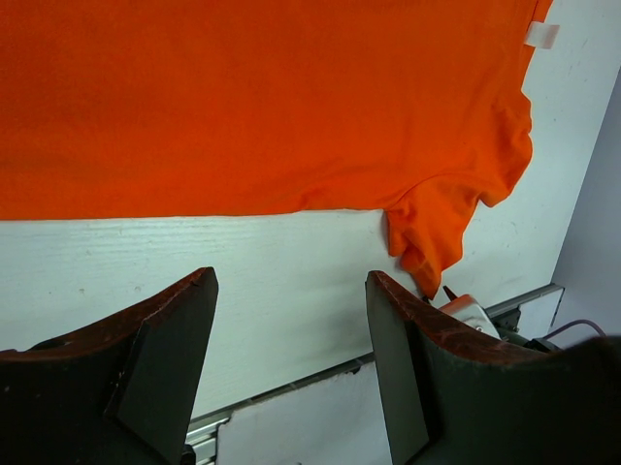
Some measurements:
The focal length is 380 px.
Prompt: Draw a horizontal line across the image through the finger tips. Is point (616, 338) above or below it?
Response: below

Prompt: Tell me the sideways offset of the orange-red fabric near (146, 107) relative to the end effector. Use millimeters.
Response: left 92 mm

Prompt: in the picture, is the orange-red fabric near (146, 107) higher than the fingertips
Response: yes

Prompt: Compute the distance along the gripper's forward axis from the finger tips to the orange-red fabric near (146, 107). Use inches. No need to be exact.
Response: about 5 in

